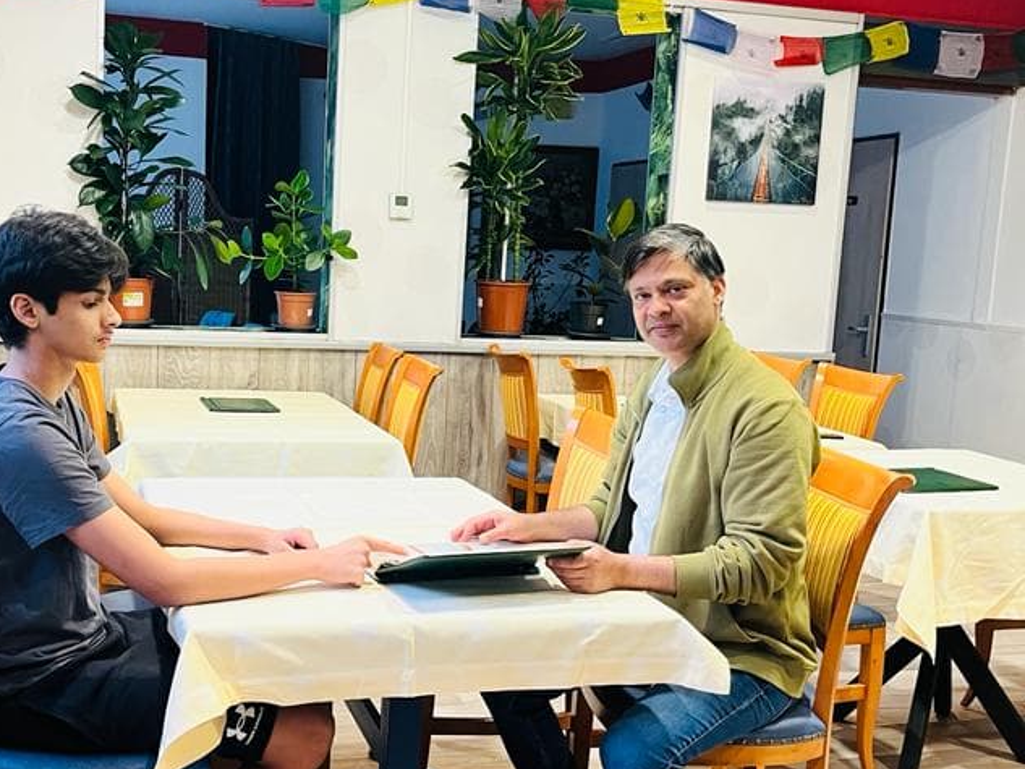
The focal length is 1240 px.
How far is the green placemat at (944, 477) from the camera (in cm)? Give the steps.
Endpoints: (892, 466), (997, 486)
Physical size ≈ 29.6 cm
Size in pixels = √((997 − 892)² + (486 − 466)²) = 107 px
Distance from the camera = focal length × physical size ÷ size in pixels = 1240 × 29.6 ÷ 107 = 343.0 cm
